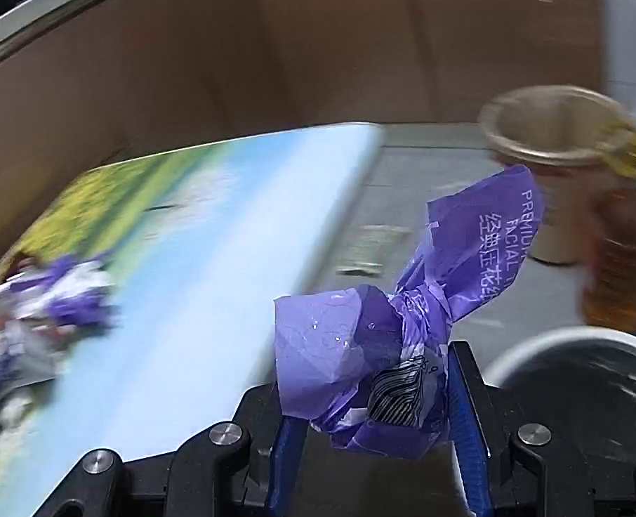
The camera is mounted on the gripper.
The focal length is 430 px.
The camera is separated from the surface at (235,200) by 41.7 cm.
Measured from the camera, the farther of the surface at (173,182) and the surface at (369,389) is the surface at (173,182).
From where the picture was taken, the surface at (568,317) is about 68.0 cm away.
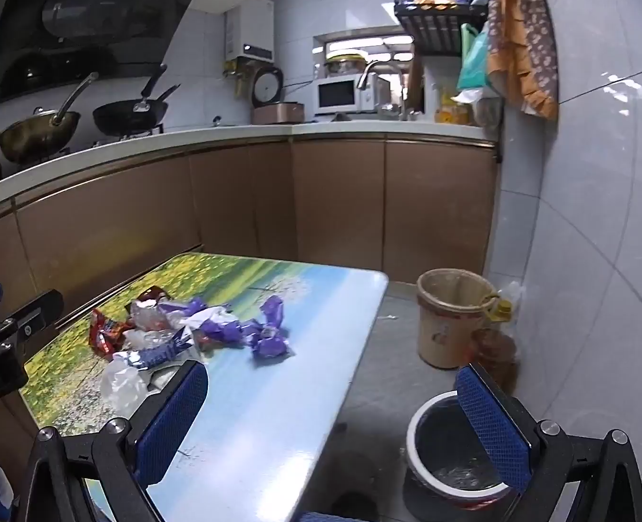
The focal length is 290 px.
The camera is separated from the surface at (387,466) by 60.9 cm.
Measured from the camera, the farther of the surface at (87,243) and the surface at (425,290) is the surface at (425,290).
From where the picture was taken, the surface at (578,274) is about 41.5 cm away.
